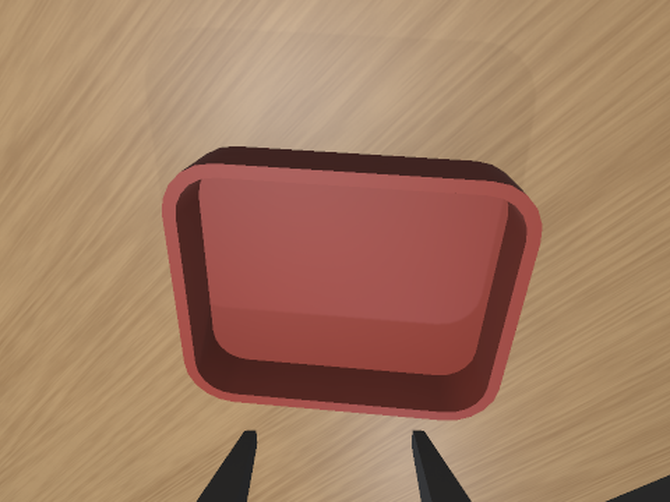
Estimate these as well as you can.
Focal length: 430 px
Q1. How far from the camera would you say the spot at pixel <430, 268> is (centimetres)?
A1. It's about 19.4 centimetres away.

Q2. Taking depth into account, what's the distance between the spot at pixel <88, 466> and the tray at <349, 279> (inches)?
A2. Close to 8.9 inches.

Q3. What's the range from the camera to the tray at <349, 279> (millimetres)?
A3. Maybe 200 millimetres.

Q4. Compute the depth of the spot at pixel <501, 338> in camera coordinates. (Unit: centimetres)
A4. About 17.8 centimetres from the camera.

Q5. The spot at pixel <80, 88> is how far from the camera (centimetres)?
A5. It's 17.4 centimetres away.

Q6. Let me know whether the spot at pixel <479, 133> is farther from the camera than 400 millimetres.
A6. no

